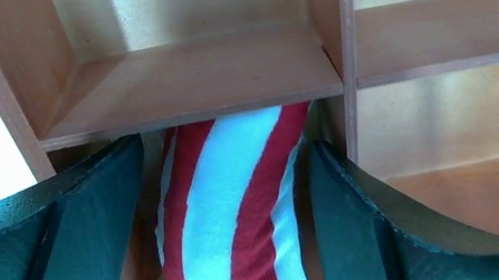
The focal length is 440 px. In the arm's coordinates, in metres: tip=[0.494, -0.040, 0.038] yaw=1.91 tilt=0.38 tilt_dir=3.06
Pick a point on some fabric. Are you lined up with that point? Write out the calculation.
Fabric: at (227, 225)
Where the gripper would land: (224, 146)
Offset right in the image ~ -0.002 m
Offset up in the image ~ -0.014 m
Image right, in the arm's axes = (cos(yaw), sin(yaw)) = (cos(1.91), sin(1.91)) = (-0.333, 0.943)
Image up, in the arm's axes = (-sin(yaw), cos(yaw)) = (-0.943, -0.333)
Move = offset right * image right + offset up * image up = -0.002 * (-0.333, 0.943) + (-0.014) * (-0.943, -0.333) = (0.014, 0.003) m
Goal = tip + move = (0.494, -0.040) + (0.014, 0.003) = (0.508, -0.037) m
Distance to move = sqrt(0.014**2 + 0.003**2) = 0.014 m
Lined up (within 0.02 m)? 0.014 < 0.02, so yes
